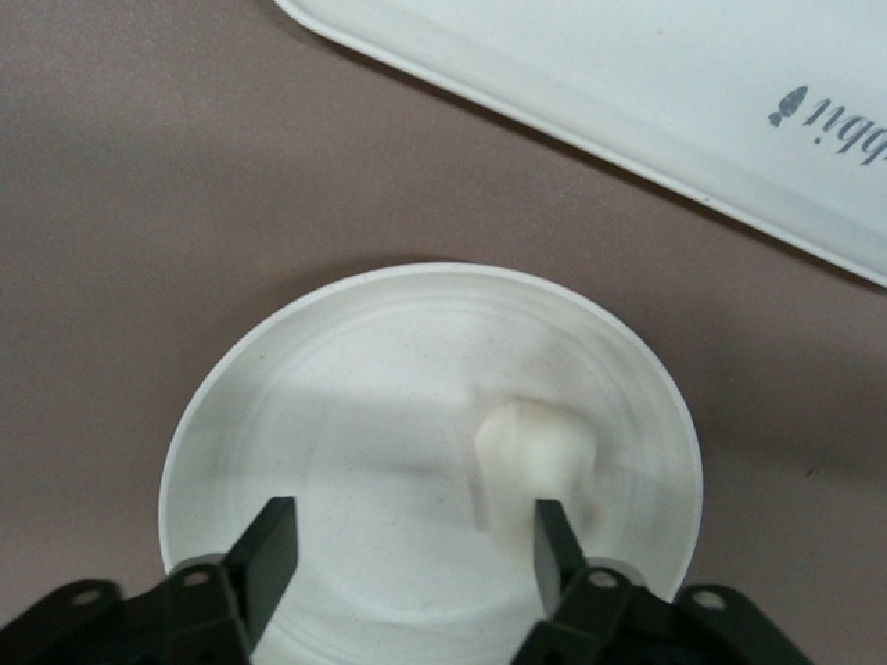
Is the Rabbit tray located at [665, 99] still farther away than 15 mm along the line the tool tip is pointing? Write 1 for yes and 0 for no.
1
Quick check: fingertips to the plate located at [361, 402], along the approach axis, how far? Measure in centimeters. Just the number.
3.9
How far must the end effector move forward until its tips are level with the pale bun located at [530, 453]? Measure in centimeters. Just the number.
4.0
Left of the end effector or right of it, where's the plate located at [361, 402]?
left
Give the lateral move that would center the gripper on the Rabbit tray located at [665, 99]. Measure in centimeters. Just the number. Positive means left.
-8.5
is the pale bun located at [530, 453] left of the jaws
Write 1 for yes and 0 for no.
0
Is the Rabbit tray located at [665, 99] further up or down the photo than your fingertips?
up
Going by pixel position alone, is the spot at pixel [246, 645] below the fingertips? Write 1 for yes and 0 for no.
1
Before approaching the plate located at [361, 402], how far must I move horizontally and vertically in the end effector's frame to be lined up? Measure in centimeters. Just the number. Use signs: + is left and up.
(2.2, 3.5)
